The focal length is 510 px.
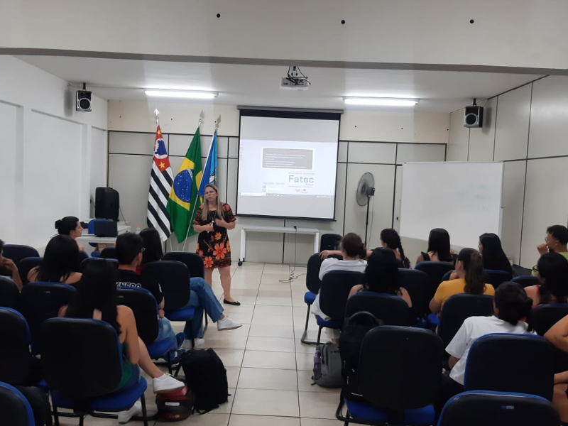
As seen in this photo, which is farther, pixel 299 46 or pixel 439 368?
pixel 299 46

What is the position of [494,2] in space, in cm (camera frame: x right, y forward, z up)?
(168, 414, 168)

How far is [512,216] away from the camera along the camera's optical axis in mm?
6996

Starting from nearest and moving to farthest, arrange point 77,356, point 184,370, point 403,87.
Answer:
point 77,356 → point 184,370 → point 403,87

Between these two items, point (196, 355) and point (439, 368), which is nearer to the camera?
point (439, 368)

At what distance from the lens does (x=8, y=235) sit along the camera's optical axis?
20.1ft

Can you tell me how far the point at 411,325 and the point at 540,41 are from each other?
2.50 m

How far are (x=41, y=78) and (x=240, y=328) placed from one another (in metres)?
4.48

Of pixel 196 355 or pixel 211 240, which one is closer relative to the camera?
pixel 196 355

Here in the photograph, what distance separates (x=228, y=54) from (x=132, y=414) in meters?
2.83

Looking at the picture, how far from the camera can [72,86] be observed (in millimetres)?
7879

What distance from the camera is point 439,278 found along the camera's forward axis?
4588 millimetres

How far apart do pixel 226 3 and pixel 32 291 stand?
268cm

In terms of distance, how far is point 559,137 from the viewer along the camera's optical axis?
19.4ft

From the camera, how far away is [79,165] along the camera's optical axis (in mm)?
8391

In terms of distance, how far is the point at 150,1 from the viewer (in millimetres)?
4131

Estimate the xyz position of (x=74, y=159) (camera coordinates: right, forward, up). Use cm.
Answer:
(-343, 816, 88)

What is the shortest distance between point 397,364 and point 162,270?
7.17 ft

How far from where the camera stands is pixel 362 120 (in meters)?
9.83

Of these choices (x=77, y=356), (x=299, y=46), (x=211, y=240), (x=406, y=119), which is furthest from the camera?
(x=406, y=119)

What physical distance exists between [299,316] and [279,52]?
3.18 metres

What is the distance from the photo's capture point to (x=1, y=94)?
5830 millimetres

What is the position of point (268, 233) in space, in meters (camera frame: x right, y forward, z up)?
(-0.30, 9.83, -0.39)
